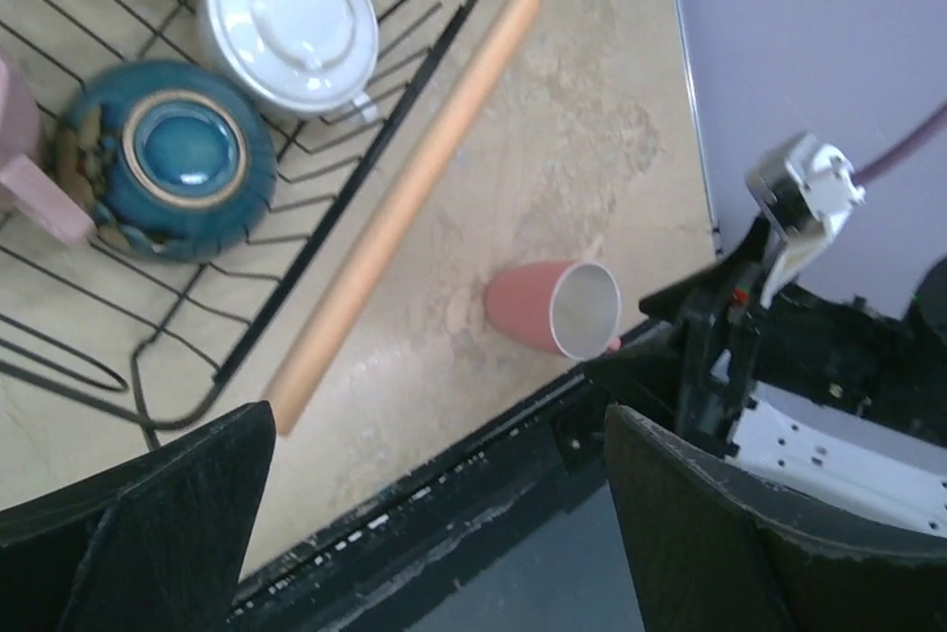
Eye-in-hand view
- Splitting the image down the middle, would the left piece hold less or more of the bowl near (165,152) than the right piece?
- more
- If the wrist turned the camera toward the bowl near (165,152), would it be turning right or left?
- left
